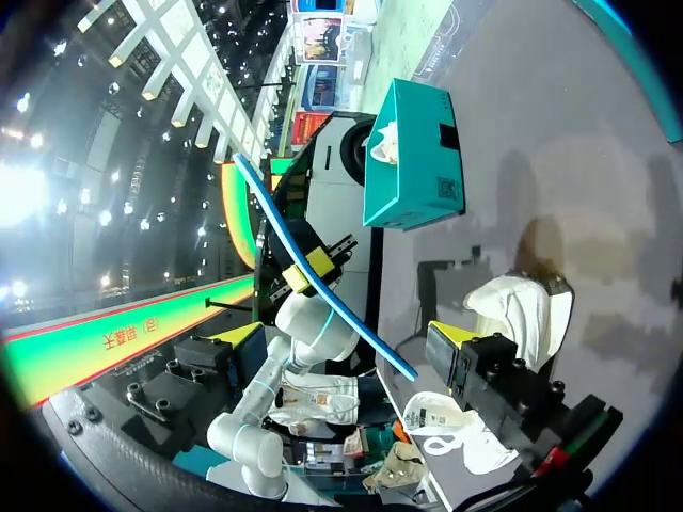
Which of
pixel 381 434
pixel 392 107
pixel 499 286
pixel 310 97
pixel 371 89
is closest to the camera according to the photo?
pixel 499 286

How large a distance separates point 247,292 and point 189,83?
6.979 meters

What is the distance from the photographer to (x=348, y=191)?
2.711 metres

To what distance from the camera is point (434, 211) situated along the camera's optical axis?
43.7 centimetres

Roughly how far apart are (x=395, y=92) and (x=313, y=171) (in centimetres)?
240.7

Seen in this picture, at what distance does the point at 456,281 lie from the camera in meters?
0.412

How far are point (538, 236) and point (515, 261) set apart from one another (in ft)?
0.180

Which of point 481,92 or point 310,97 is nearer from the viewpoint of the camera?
point 481,92

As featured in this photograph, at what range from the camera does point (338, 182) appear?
2697mm

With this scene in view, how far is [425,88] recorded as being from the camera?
0.399m

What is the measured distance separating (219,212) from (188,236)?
1367 millimetres

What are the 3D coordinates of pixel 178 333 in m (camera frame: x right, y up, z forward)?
(-4.757, -2.480, 4.756)

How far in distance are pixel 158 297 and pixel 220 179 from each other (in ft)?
14.096

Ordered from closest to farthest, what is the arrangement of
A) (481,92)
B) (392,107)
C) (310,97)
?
1. (481,92)
2. (392,107)
3. (310,97)

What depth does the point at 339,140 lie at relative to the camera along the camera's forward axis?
2736mm

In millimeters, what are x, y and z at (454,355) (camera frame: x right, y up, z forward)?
(47, -48, 83)

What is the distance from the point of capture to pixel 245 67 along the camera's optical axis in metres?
5.784

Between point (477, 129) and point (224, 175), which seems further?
point (224, 175)

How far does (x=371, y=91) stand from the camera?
443.3cm

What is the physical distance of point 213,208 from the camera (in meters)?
6.440

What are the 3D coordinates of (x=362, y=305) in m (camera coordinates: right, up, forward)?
(0.189, -0.725, 2.681)

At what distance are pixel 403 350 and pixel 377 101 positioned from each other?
480.6 centimetres

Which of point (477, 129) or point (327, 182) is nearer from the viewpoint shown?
point (477, 129)
